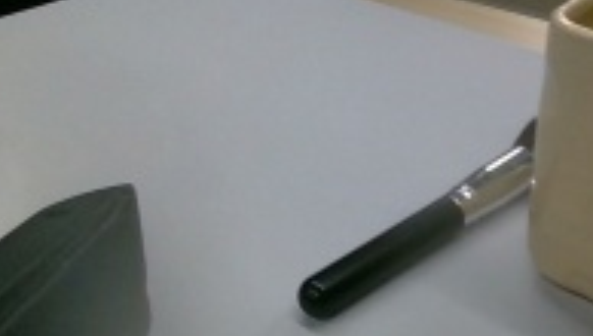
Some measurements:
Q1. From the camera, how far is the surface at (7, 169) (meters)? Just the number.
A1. 0.373

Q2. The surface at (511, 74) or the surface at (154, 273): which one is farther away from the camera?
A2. surface at (511, 74)

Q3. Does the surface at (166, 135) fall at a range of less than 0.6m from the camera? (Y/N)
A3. Y.

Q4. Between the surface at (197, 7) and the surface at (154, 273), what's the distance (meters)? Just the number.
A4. 0.318

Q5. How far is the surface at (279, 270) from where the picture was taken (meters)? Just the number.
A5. 0.282

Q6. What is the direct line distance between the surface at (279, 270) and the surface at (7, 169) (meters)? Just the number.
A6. 0.173

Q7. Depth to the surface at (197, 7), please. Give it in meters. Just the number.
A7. 0.555

